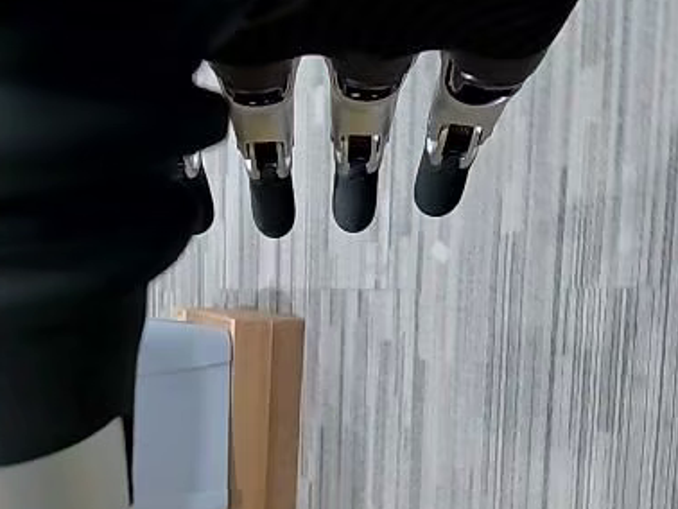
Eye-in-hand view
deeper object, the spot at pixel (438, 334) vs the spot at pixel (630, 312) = The spot at pixel (438, 334)
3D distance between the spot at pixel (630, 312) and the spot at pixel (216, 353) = 69.6 cm
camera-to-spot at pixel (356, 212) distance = 18.0 cm
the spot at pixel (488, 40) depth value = 8.6 cm
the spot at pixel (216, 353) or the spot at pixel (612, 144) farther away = The spot at pixel (216, 353)
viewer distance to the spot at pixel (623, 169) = 60.5 cm
